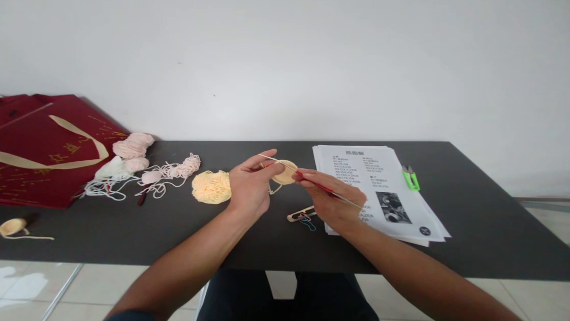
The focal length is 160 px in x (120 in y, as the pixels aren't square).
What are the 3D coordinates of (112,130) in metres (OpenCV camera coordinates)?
(-0.500, -0.115, 0.392)

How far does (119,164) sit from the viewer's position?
1.257ft

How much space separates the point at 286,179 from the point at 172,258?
232 millimetres

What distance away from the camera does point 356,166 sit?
449mm

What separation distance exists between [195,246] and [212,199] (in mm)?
128

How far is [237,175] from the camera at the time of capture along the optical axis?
24.5 cm

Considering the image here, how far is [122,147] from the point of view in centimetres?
36.7

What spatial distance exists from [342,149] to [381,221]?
0.255m

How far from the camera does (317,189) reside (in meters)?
0.241

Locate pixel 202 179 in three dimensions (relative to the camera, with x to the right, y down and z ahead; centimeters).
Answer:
(-18.8, 5.7, 33.6)

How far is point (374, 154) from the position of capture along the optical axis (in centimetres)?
48.6

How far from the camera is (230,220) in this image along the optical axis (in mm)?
218

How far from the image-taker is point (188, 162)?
386mm

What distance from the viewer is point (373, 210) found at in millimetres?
368

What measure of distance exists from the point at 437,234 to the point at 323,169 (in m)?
0.265

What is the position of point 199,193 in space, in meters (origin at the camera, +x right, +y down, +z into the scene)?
(-0.185, 0.094, 0.317)

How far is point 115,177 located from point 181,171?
183 millimetres
